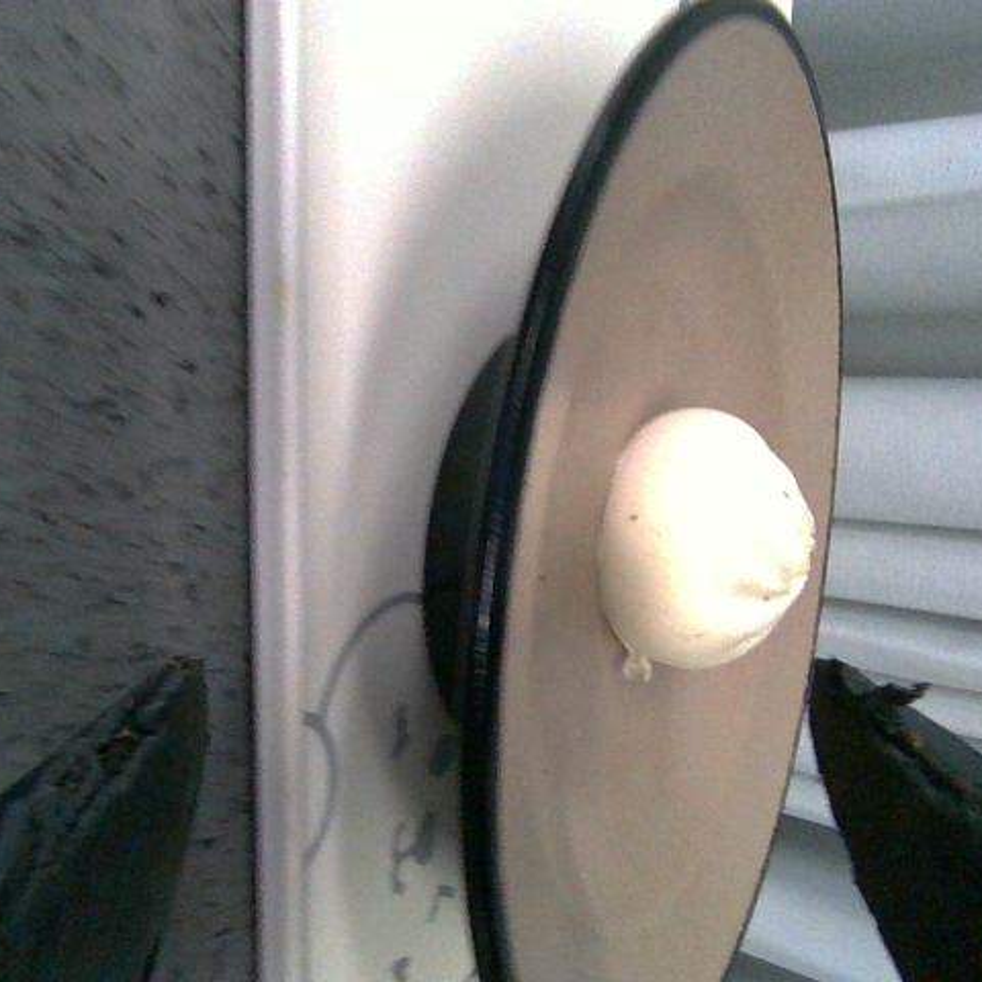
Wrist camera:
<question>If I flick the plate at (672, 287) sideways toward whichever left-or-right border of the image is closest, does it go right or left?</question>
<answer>right</answer>
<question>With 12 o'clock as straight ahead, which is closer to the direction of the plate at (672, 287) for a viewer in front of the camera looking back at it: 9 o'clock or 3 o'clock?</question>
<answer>9 o'clock</answer>
